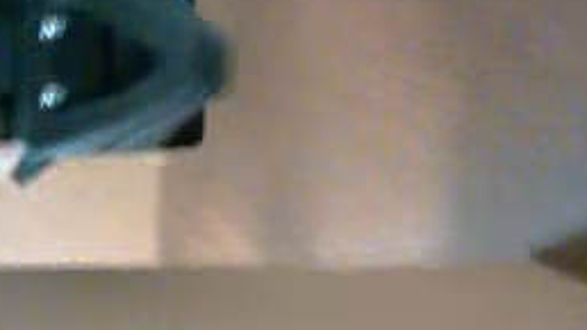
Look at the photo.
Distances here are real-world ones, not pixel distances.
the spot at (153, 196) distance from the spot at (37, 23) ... 72cm.
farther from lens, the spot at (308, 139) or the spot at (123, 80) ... The spot at (308, 139).
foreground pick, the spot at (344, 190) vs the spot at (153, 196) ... The spot at (344, 190).
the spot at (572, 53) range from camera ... 30cm.
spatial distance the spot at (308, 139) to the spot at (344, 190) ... 6cm.
